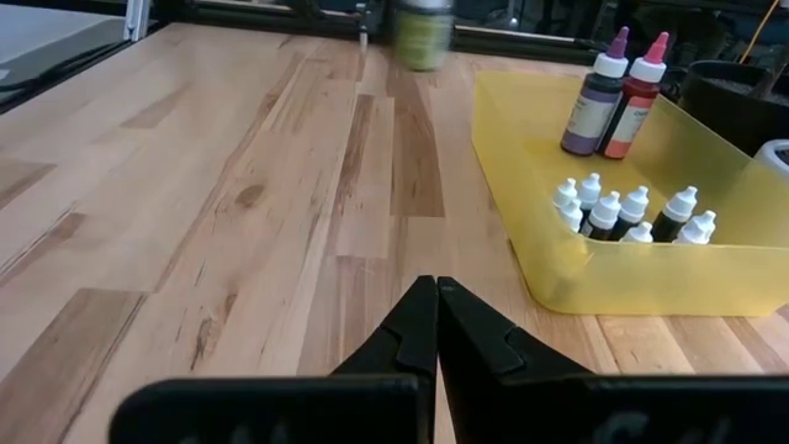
In the wrist view, how should the gripper be shifted to sit in line with the dark pot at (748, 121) in inches? A rough figure will do. Use signs: + is right and down. -> +11, -1
How distant is the translucent yellow tray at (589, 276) from the gripper fingertips in inches? A rough figure will do. -> 6
